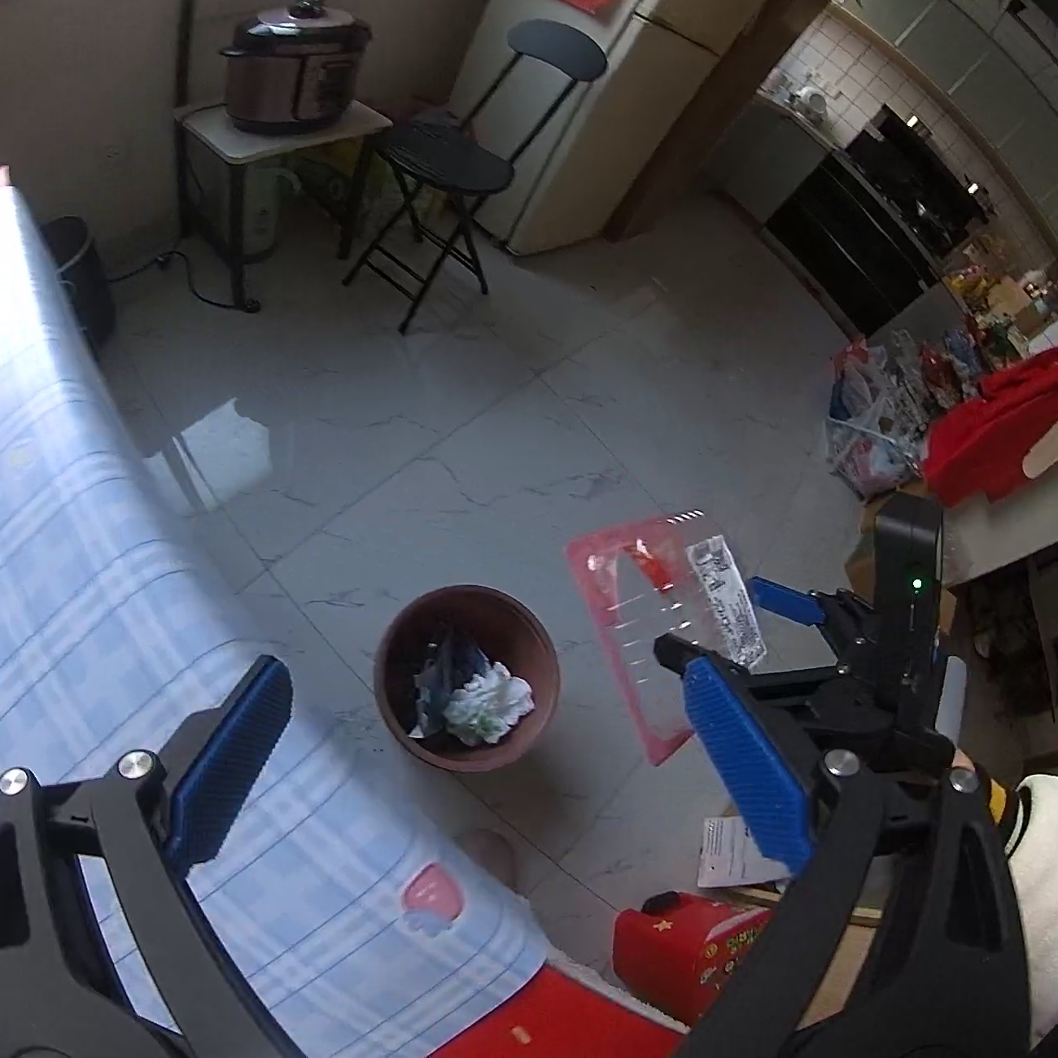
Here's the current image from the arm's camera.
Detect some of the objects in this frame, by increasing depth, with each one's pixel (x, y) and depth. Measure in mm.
- crumpled white tissue: [493, 701], 691 mm
- brown trash bin: [505, 630], 748 mm
- black folding chair: [438, 152], 812 mm

